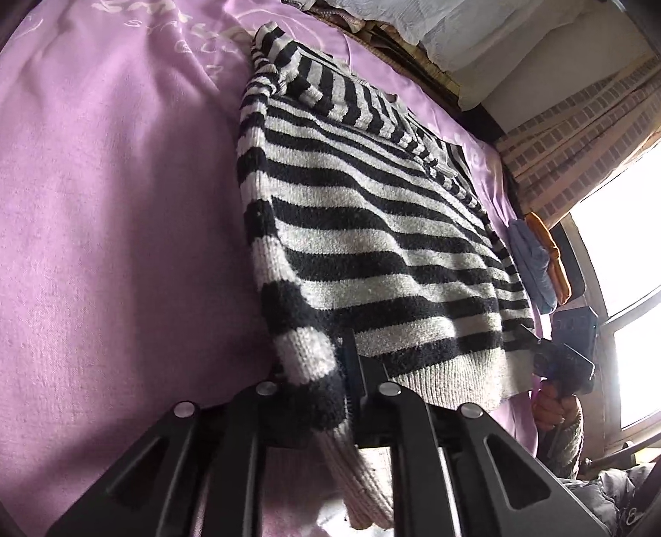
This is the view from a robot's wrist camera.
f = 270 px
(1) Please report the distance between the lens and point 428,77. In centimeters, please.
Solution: 65.8 centimeters.
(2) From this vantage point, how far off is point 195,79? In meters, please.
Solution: 0.127 meters.
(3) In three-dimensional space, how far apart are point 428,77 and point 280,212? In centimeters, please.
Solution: 87.3 centimeters.
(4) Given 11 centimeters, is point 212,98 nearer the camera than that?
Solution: No.
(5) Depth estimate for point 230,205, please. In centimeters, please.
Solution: 12.0 centimeters.
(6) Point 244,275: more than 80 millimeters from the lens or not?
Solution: Yes.
